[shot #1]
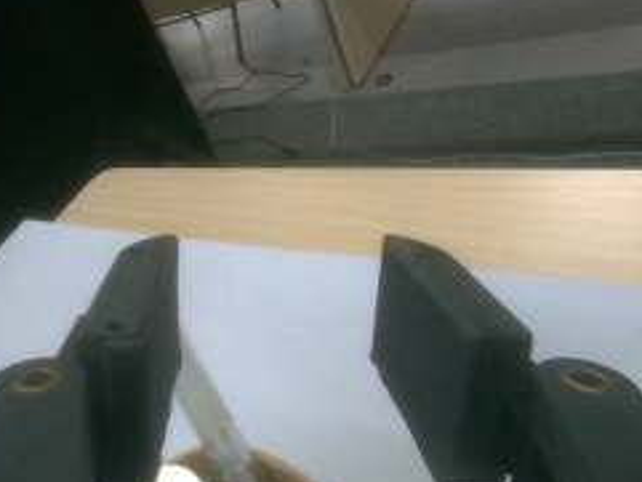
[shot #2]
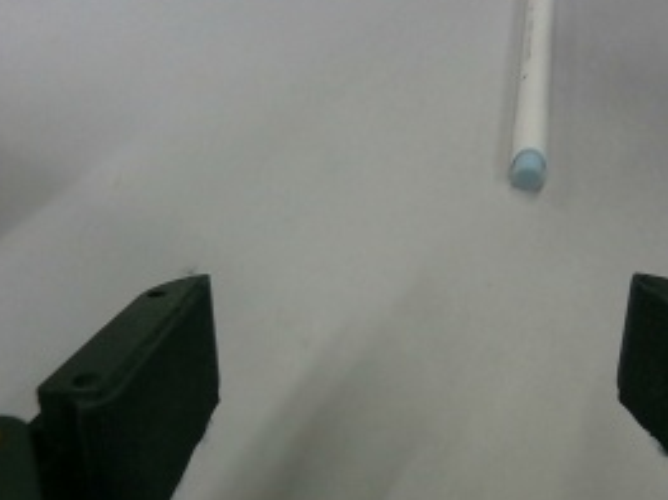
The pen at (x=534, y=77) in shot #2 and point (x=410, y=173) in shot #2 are 7 centimeters apart.
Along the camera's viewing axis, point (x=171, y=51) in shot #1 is 255 centimeters out.
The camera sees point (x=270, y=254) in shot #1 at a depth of 37 centimeters.
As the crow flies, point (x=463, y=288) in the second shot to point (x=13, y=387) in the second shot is 12 centimeters.
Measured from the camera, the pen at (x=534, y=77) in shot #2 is 21 centimeters away.
